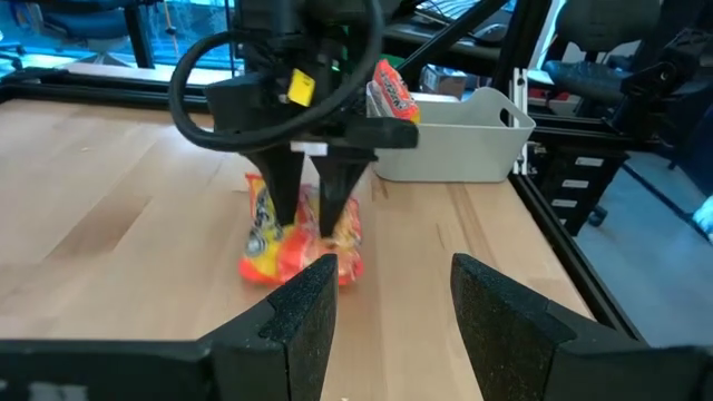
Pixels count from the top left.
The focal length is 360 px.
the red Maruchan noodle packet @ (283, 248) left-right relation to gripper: left
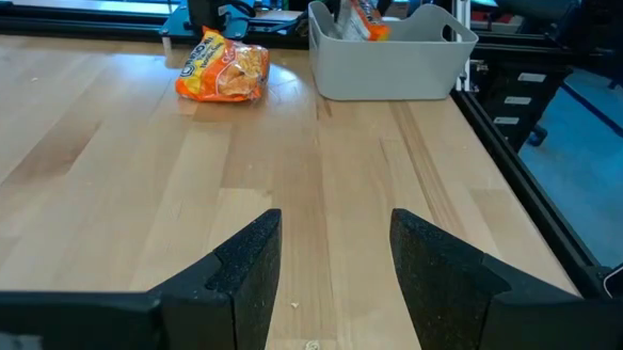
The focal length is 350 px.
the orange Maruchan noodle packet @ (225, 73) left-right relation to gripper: left
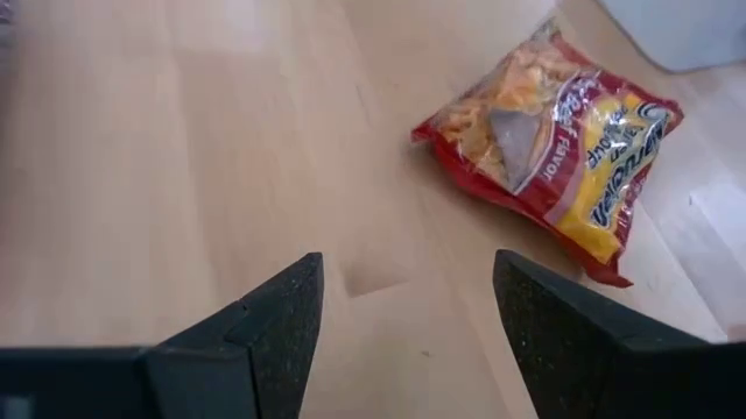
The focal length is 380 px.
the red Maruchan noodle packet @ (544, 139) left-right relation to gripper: right
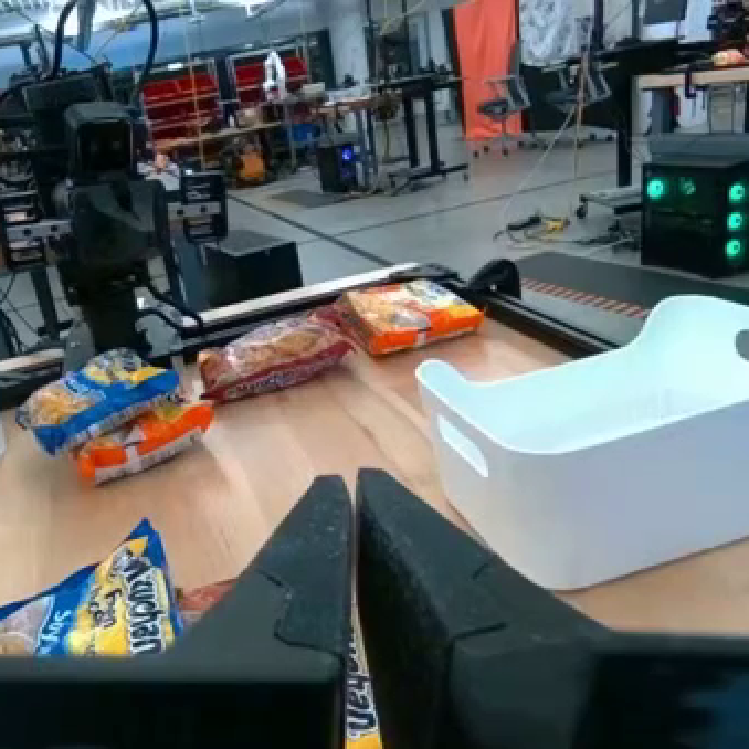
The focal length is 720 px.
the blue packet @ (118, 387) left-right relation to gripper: left
